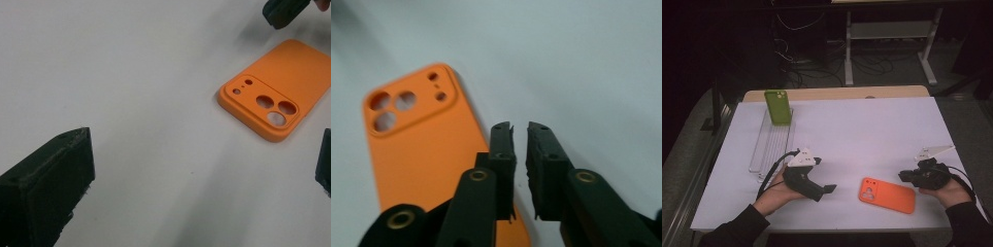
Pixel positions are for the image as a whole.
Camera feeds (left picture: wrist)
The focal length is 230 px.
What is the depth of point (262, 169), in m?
0.184
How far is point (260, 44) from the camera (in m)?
0.289
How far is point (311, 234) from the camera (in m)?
0.157
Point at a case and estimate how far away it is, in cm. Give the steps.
Location: (281, 88)
Edge pixels: (254, 61), (310, 111)
Span in pixels = √((310 - 254)² + (111 - 61)²) = 75 px
Physical span ≈ 7.6 cm
Depth = focal length × physical span / span in pixels = 230 × 7.6 / 75 = 23.3 cm
